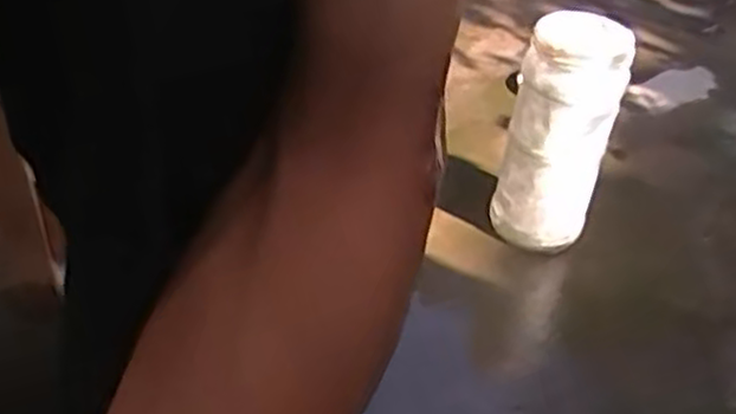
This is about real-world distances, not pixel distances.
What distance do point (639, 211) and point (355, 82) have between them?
0.575 m

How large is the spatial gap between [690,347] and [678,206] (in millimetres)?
179

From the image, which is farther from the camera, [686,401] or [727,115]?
[727,115]

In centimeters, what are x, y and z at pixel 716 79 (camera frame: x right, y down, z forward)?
(39.2, -14.3, 92.4)

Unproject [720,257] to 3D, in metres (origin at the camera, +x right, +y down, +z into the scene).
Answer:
(0.306, 0.044, 0.713)

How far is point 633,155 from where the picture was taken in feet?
2.647

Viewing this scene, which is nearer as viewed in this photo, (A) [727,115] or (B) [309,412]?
(B) [309,412]

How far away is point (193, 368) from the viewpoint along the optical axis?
26.7cm

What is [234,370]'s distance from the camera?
264 millimetres

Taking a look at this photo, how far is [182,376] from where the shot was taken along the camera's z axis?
0.267 metres

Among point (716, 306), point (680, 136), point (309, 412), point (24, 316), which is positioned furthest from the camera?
point (680, 136)

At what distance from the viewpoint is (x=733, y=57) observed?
967 mm

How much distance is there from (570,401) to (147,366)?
0.387m

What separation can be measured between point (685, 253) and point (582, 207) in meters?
0.119

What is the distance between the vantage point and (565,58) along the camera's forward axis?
58.5 centimetres

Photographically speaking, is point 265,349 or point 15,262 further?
point 15,262

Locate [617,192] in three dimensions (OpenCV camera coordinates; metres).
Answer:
(0.233, -0.014, 0.771)

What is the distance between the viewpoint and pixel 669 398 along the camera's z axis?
580 millimetres

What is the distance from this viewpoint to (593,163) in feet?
2.130

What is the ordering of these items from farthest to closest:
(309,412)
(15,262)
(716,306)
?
(716,306) → (15,262) → (309,412)

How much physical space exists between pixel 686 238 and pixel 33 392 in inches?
21.53

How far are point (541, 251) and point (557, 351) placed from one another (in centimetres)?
10.0

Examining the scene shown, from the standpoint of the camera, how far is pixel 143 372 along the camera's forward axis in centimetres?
27.2
